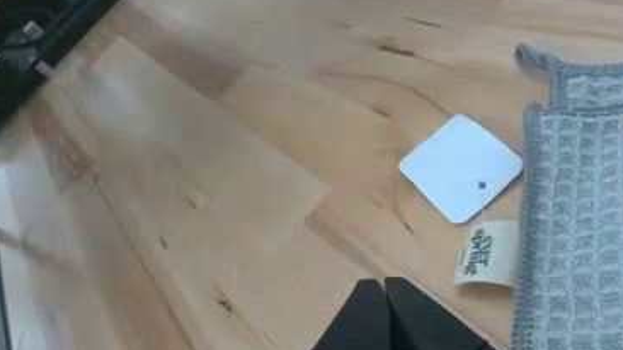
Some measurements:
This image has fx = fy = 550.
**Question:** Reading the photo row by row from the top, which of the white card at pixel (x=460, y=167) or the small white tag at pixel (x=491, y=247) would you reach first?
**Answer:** The white card

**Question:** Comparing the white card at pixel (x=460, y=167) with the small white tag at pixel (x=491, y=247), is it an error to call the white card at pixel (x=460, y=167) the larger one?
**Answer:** No

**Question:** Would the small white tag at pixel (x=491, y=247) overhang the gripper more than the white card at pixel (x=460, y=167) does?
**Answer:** No

